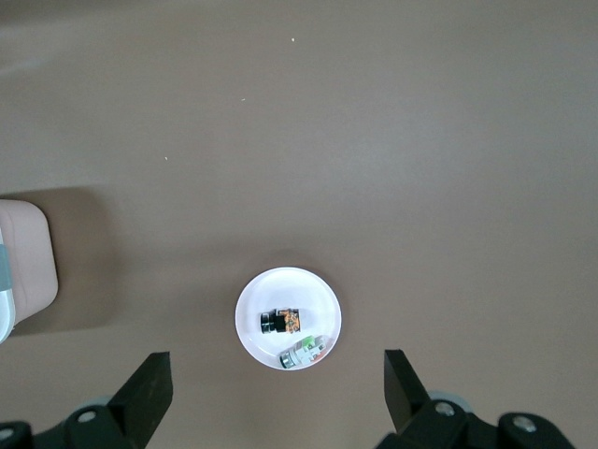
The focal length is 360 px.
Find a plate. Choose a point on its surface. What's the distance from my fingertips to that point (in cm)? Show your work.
Where the fingertips would meet: at (277, 357), depth: about 16.4 cm
Plate: at (270, 290), depth: about 63.7 cm
Forward = object depth - fingertip depth = 63.7 - 16.4 = 47.3 cm
Right of the fingertips: about -4.3 cm
Down from the fingertips: about 5.4 cm
Total distance = sqrt(forward^2 + right^2 + down^2) = sqrt(47.3^2 + (-4.3)^2 + 5.4^2) = 47.8 cm
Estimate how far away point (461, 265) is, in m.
0.626
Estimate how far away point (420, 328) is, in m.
0.638
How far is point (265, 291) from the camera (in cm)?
63.8
